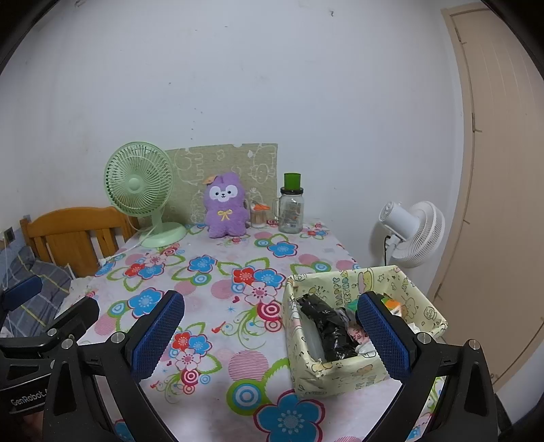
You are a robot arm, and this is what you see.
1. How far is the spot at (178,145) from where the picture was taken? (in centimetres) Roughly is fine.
about 64 centimetres
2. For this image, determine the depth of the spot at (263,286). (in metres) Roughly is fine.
about 0.42 metres
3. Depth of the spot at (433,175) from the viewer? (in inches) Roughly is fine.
about 31 inches
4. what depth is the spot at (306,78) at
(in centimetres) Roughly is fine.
about 59 centimetres
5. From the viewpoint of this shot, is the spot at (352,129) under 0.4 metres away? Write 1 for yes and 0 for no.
0
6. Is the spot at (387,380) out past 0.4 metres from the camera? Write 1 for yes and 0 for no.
0
